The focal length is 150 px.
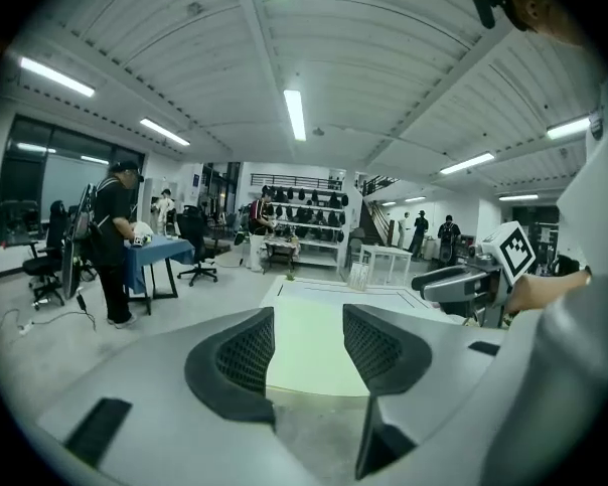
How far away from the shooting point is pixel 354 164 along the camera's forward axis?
358.6 centimetres

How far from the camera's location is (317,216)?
3.35 meters

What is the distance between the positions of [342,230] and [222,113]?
134.37 inches

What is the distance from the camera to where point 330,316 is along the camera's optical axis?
20.82 inches

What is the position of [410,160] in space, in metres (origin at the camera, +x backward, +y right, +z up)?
(-2.902, 2.549, 1.949)

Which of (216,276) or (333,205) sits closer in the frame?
(216,276)

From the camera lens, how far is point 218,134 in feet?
8.74

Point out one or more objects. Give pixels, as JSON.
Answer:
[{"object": "tabletop", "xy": [309, 367]}]

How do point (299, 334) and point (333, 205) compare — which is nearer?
point (299, 334)

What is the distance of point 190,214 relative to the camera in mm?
1758

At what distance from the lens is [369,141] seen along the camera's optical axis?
2569 millimetres

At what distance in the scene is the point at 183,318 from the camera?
1.29 meters

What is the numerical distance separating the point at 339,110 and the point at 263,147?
2.26 metres

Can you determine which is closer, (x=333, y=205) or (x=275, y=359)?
(x=275, y=359)

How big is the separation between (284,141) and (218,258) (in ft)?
10.06

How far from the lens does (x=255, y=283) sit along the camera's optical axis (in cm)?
241.7

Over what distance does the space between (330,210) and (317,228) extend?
0.51 meters

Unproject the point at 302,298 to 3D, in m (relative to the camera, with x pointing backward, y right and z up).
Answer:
(-0.637, -0.007, -0.239)
